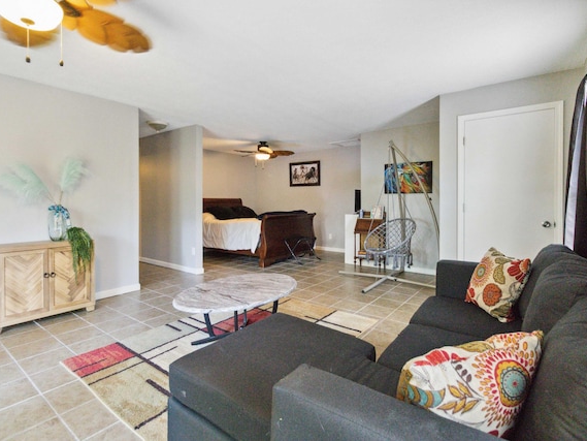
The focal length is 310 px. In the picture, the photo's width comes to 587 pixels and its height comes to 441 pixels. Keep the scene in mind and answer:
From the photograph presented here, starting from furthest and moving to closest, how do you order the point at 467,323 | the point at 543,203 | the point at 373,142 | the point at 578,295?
the point at 373,142 > the point at 543,203 > the point at 467,323 > the point at 578,295

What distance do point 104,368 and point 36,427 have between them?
0.53m

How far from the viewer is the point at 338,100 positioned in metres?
3.68

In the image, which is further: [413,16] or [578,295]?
[413,16]

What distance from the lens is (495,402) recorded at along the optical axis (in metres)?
0.71

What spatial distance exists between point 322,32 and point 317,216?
5405 millimetres

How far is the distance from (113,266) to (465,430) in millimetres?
3974

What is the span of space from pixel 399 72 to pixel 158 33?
2.10m

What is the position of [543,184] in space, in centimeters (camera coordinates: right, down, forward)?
(244, -35, 305)

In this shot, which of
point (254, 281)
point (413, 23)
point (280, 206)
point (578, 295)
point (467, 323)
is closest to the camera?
point (578, 295)

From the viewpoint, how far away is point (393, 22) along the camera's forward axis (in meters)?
2.09

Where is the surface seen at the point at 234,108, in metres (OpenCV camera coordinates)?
(-0.76, -1.43, 3.93)

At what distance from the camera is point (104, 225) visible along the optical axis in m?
3.58

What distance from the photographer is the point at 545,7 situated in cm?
197

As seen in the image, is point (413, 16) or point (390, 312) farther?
point (390, 312)

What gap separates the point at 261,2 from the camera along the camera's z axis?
184 cm

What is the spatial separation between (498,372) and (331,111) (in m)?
3.81

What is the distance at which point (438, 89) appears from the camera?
3.34 metres

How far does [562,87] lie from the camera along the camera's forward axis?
295 cm

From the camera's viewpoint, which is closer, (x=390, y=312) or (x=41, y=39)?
(x=41, y=39)

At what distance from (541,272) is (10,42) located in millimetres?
3842

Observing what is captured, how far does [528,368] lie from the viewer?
0.78 metres

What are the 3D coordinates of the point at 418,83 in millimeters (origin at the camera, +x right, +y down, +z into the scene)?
(1277, -1406, 3162)
